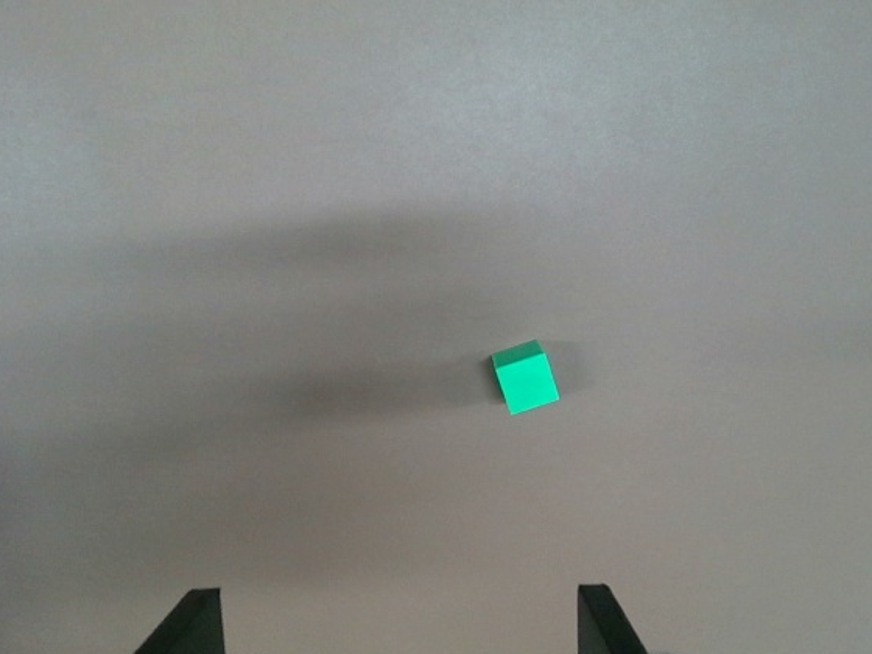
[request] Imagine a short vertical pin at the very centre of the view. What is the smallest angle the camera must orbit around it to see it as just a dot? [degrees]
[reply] 15 degrees
